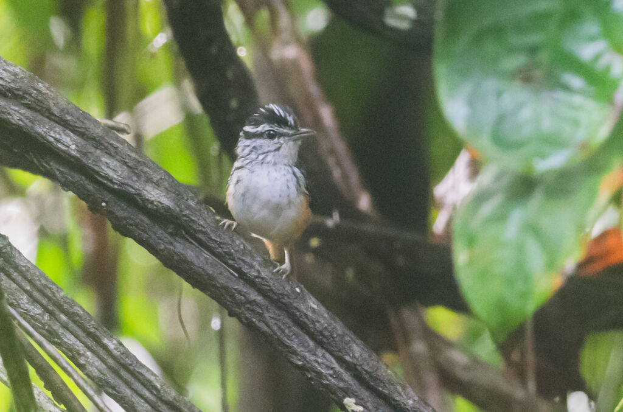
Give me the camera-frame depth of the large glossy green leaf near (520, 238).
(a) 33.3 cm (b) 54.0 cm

a

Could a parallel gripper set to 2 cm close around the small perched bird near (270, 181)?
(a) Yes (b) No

b

